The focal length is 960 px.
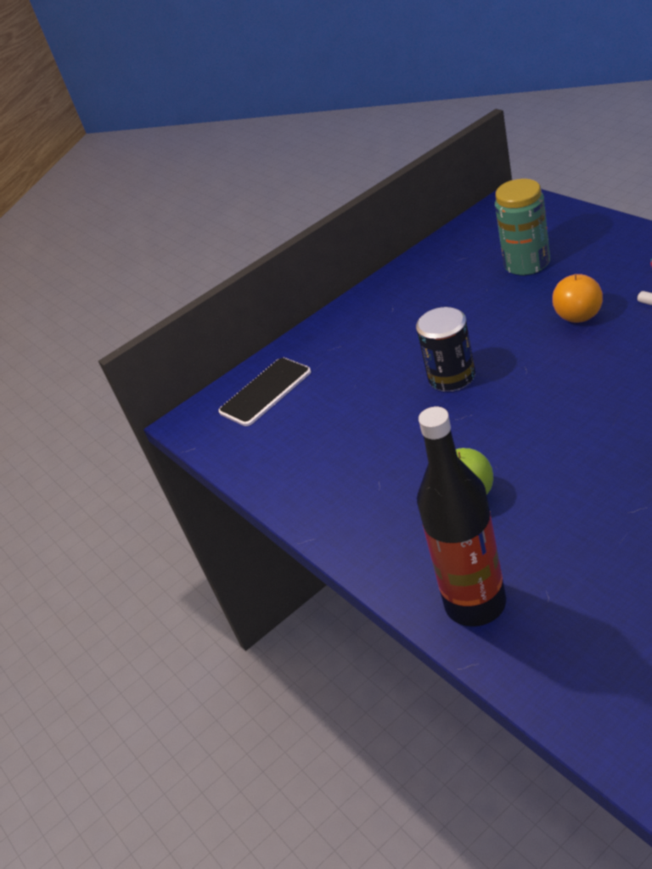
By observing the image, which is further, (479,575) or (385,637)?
(385,637)

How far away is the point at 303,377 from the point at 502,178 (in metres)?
0.649

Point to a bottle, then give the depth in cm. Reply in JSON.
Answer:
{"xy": [458, 529], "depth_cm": 103.1}

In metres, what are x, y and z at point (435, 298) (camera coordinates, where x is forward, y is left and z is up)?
(1.668, -0.189, 0.236)

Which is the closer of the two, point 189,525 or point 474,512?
point 474,512

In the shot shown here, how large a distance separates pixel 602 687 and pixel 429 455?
1.050 feet

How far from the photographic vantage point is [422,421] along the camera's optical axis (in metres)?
0.976

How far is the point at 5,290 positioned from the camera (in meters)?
3.463

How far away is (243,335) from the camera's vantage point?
1.654m

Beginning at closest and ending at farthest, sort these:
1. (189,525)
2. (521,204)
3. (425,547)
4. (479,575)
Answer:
(479,575) → (425,547) → (521,204) → (189,525)

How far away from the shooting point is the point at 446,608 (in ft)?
3.776

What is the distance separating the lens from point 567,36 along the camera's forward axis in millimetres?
3451

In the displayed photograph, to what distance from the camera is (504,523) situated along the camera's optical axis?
4.102 feet

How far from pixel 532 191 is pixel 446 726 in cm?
95.2

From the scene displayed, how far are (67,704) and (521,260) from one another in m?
1.273

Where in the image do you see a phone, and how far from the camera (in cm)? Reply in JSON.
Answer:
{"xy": [264, 391], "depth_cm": 157.3}

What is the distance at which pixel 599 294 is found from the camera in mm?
1486

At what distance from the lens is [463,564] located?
1069 millimetres

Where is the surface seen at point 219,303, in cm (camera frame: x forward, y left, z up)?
(159.5, 17.6, 21.7)
